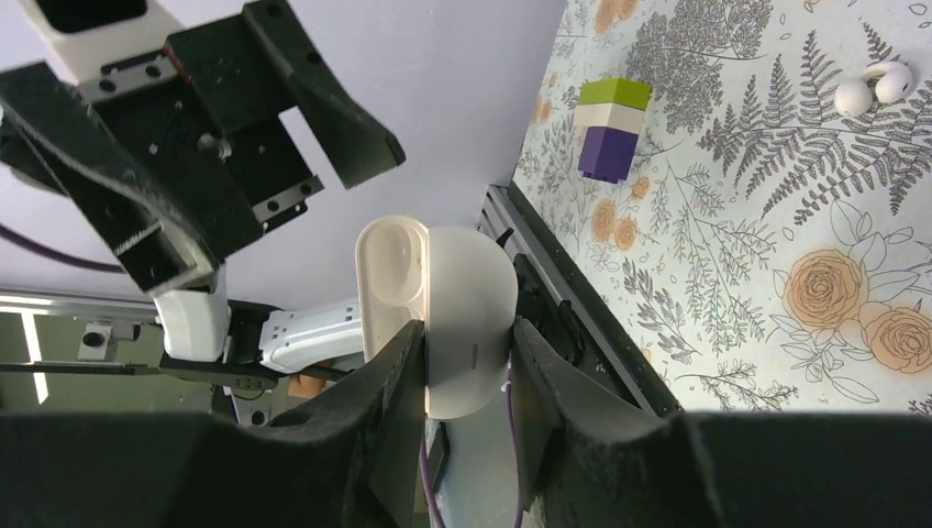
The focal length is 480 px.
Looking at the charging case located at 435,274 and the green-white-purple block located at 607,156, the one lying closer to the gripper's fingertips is the charging case.
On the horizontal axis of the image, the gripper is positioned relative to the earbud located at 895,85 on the left.
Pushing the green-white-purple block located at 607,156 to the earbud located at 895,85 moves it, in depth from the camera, closer
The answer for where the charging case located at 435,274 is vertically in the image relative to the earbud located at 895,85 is down.
